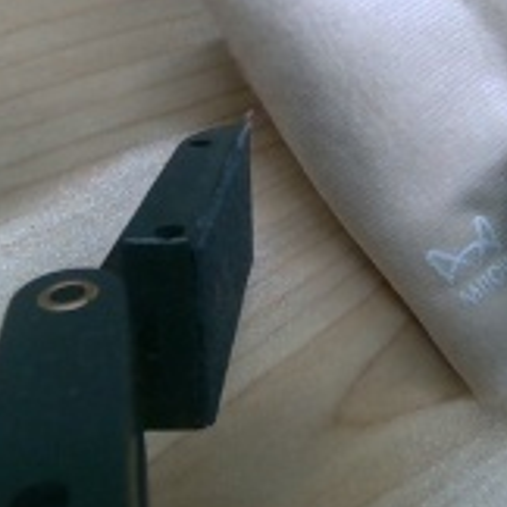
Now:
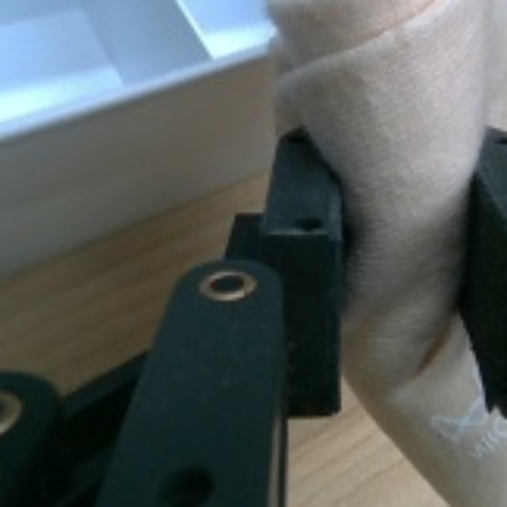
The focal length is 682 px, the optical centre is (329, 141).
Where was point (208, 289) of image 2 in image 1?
on the gripper
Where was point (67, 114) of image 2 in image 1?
out of view
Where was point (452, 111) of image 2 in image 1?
moved
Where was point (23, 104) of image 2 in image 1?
out of view
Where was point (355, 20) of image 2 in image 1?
moved
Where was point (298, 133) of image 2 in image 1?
on the gripper
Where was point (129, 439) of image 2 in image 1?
on the gripper
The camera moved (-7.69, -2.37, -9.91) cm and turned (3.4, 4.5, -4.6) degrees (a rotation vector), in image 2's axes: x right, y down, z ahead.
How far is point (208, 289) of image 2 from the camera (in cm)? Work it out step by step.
In image 1: it moves with the camera, so can't triangulate
Estimated depth: about 7.0 cm
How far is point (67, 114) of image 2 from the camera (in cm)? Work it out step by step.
In image 1: out of view, so can't triangulate
Estimated depth: about 10.4 cm
